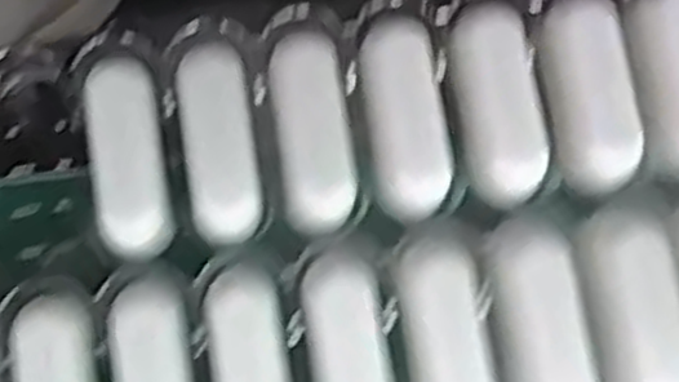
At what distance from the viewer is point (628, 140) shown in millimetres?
330

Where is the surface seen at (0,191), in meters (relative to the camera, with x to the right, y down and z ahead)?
(-0.115, 0.001, 0.328)

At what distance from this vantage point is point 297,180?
1.057ft

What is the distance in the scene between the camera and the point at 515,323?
32.2 centimetres

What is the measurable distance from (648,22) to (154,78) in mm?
164

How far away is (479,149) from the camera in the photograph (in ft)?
1.079

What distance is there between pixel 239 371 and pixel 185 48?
4.13 inches

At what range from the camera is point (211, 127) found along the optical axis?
1.055ft

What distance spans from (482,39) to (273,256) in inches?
3.82

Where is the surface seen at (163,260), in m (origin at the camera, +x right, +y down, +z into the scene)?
(-0.057, 0.022, 0.318)

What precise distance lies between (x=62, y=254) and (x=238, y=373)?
0.074 metres

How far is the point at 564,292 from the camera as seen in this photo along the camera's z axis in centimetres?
31.9

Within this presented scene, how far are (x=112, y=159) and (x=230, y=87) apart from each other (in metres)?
0.045

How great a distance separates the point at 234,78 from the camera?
1.054 ft

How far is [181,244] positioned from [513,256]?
0.347 feet

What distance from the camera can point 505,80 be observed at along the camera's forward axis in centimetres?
32.5

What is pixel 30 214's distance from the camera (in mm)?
328

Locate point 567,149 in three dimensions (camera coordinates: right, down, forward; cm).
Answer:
(7.3, -1.4, 33.4)
